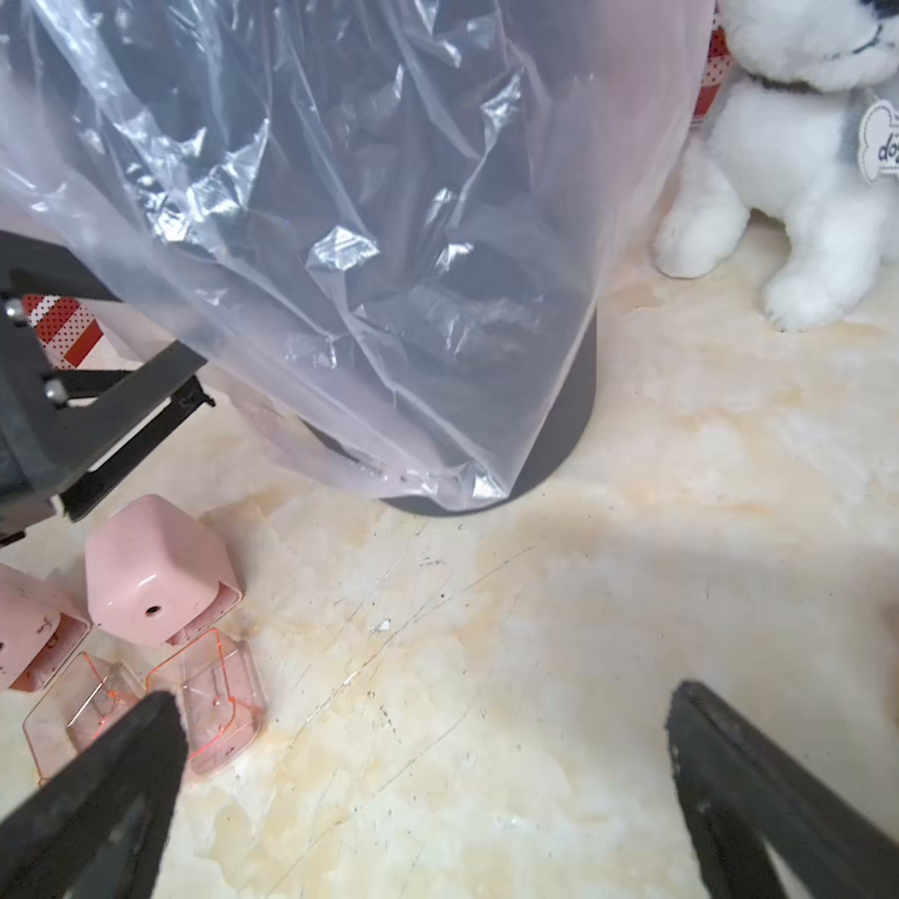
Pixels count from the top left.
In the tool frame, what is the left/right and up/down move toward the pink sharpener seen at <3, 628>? In the end effector's frame, pointing the fingers straight at the pink sharpener seen at <3, 628> calls for a shift of 10.5 inches left and 6.0 inches down.
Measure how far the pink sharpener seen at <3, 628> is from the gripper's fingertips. The pink sharpener seen at <3, 628> lies roughly 13.8 inches from the fingertips.
